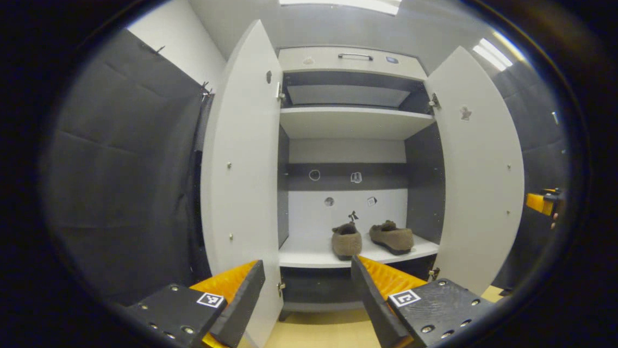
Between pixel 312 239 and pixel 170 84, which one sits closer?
pixel 312 239

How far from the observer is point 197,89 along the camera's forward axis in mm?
1113

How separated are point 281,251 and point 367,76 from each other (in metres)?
0.686

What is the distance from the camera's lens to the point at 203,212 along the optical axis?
6.81 inches

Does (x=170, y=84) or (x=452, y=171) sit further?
(x=170, y=84)

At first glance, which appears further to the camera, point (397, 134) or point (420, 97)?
point (397, 134)

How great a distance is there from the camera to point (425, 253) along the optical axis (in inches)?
14.65

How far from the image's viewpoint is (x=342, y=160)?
0.698 metres

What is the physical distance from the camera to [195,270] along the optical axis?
2.882ft

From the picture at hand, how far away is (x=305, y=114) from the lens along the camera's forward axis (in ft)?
1.599

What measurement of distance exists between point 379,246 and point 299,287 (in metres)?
0.324

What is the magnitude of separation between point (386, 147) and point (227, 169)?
65.9 centimetres

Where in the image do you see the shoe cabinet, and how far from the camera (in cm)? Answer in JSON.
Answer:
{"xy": [354, 123], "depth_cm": 53.8}

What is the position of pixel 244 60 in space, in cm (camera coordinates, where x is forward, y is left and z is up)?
(23.2, 11.3, 22.9)

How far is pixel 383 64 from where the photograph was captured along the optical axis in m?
0.432

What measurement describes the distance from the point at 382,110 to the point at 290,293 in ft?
2.363

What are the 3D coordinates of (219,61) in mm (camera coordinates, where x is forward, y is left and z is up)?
(1917, 1374, 2004)

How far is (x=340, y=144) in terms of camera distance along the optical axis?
0.708 metres
